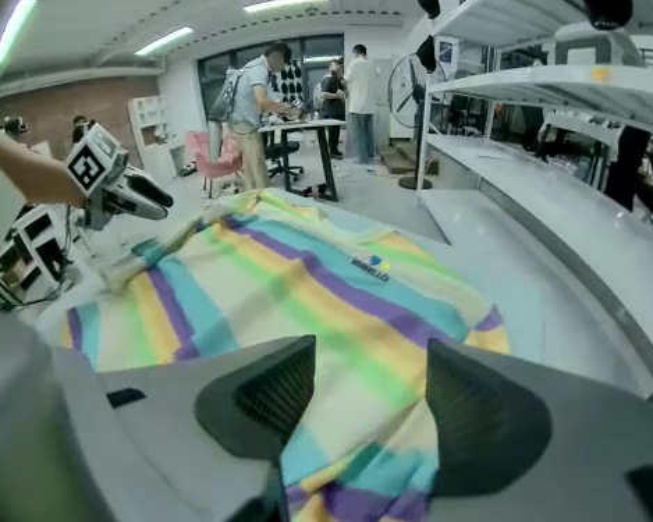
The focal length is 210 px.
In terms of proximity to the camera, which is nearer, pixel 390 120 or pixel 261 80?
pixel 261 80

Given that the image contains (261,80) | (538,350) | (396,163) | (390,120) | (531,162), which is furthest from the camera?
(390,120)

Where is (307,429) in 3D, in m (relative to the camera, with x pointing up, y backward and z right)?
(-0.128, -0.142, -0.020)

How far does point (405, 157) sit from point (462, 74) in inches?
116.27

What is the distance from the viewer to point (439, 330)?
179mm

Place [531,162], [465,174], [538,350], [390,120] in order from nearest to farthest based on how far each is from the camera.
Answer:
1. [538,350]
2. [531,162]
3. [465,174]
4. [390,120]

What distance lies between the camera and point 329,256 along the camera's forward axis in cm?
29.7

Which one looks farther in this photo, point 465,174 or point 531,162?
point 465,174

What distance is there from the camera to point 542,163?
2.299 ft

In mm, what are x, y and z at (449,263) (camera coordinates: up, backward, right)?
(-6, -247, 161)

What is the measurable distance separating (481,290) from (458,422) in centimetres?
18.2

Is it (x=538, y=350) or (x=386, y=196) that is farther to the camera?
(x=386, y=196)

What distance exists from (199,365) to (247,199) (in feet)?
1.491

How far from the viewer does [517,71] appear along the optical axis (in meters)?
0.332

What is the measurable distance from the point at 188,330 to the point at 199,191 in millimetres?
3380

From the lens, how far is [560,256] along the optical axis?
0.748m

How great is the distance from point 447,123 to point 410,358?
17.092 ft

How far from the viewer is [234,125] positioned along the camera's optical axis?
154.0cm

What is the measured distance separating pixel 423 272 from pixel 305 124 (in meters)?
1.680

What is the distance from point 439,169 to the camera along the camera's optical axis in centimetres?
240.9

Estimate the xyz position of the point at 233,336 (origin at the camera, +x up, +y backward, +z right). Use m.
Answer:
(-0.080, -0.219, -0.100)

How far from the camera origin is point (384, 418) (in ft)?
0.452

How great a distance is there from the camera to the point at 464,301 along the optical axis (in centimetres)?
19.2
